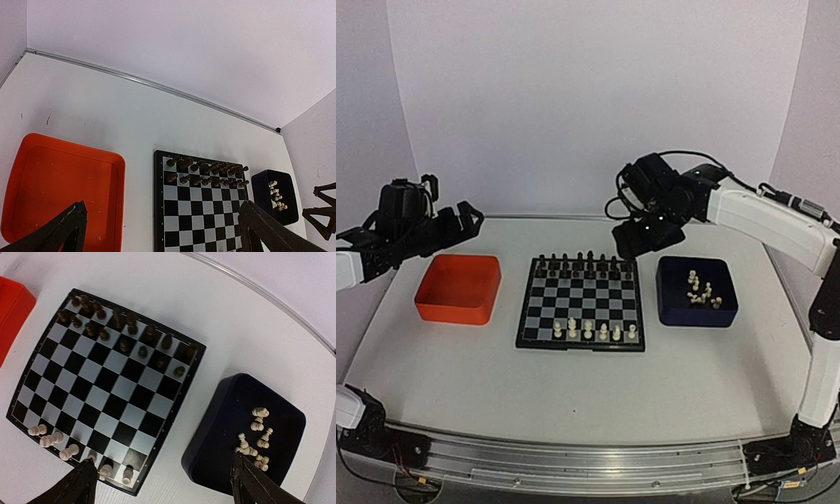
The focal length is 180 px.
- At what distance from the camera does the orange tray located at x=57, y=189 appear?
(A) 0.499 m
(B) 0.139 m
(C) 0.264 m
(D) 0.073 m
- C
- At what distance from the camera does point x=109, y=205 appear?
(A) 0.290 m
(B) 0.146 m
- A
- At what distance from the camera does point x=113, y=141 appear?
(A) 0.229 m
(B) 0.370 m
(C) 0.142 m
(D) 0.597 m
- B
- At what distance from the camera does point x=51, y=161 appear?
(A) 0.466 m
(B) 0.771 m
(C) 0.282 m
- C
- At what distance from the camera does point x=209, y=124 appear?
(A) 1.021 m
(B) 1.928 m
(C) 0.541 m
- C
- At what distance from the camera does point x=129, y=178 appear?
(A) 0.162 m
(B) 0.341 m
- B
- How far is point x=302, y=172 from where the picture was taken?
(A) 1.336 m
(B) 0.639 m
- B
